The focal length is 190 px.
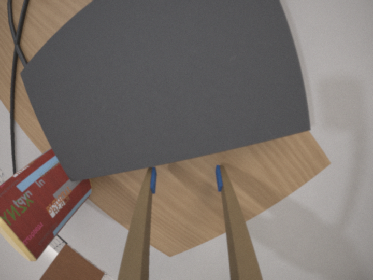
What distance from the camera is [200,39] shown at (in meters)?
0.08

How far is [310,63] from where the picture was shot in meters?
0.10

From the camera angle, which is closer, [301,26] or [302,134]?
[301,26]

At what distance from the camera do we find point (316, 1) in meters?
0.08

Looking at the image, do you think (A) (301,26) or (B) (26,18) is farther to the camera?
(B) (26,18)

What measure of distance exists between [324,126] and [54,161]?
0.24 metres

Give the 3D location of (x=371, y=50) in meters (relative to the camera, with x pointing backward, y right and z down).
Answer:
(-0.080, 0.133, -0.064)

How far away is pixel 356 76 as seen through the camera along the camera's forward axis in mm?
92

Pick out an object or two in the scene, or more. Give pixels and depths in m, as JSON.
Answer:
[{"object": "box", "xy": [165, 83], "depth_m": 0.098}, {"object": "can", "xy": [39, 204], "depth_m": 0.120}]

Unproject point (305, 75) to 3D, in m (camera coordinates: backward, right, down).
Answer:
(-0.104, 0.078, -0.043)

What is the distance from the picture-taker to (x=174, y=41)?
0.09 meters

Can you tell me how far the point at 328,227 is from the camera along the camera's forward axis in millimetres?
152

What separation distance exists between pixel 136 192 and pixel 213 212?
78mm

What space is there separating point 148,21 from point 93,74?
0.05m

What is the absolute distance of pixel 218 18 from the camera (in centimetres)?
7.8

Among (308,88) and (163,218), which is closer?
(308,88)

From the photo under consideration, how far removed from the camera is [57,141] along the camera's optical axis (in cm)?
13.7

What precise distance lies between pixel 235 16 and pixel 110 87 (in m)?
0.08
